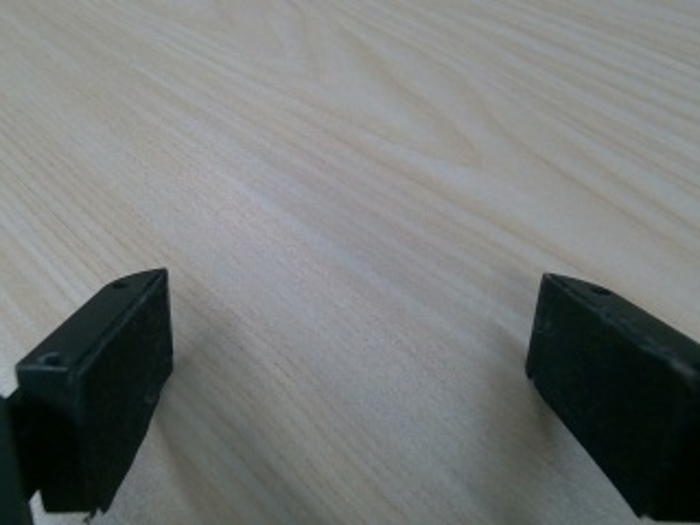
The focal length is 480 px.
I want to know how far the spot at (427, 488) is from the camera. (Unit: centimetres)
9.3 centimetres

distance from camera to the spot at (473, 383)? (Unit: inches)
4.1 inches

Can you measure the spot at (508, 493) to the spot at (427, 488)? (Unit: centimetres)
1.6 centimetres

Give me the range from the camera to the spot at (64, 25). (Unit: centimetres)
15.2 centimetres

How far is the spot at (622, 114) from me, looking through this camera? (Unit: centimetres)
15.0 centimetres

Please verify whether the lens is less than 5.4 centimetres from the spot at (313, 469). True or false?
false

